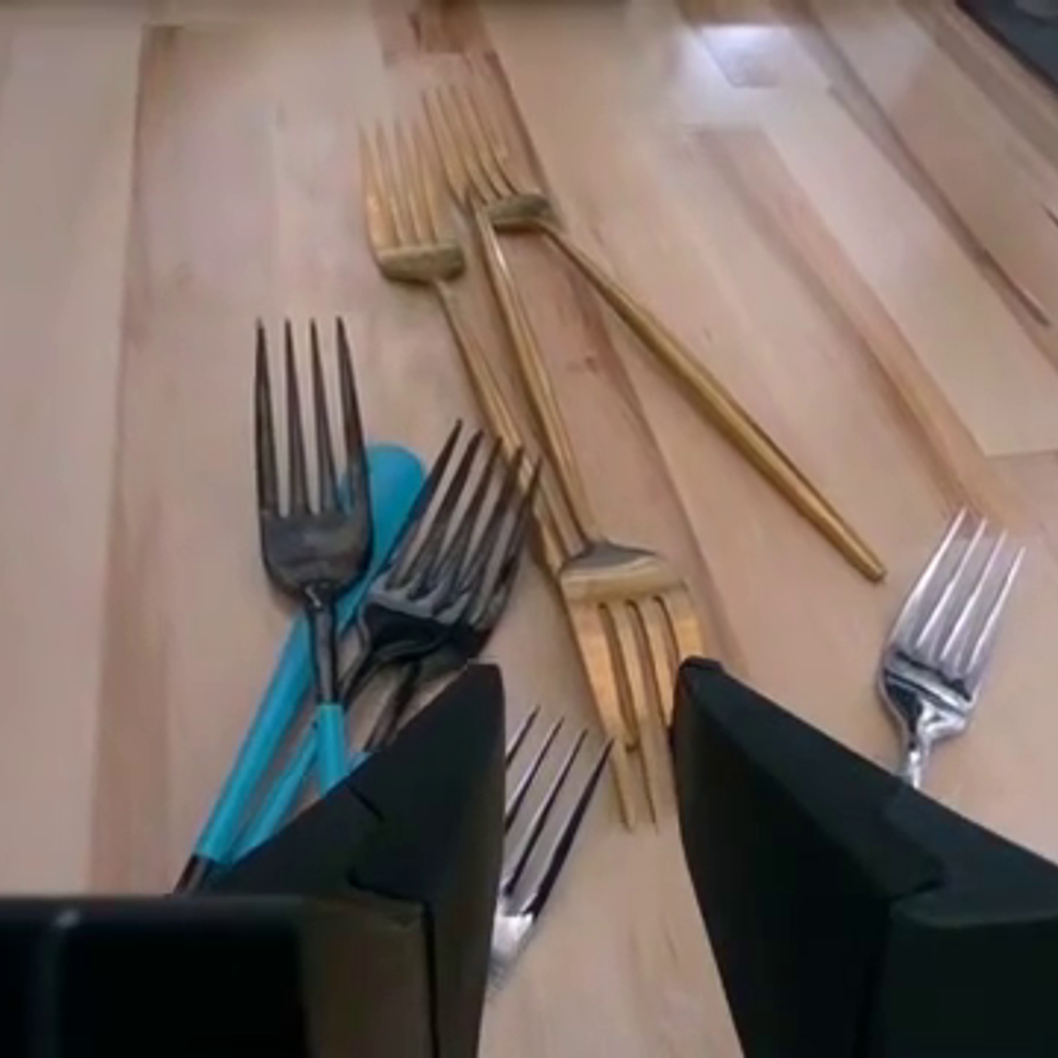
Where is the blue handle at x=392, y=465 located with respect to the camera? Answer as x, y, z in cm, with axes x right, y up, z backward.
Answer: (-2.9, 1.7, -23.5)
